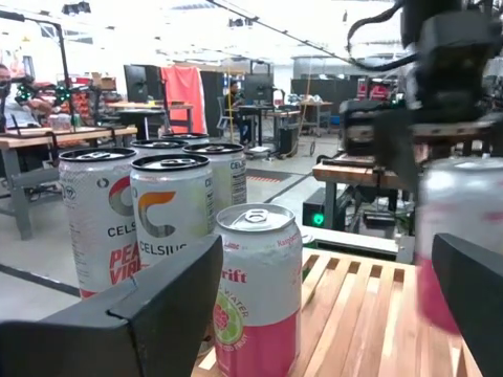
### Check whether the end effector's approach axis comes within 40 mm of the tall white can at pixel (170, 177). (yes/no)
no

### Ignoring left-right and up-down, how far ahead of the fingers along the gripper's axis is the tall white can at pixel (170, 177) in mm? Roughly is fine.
116

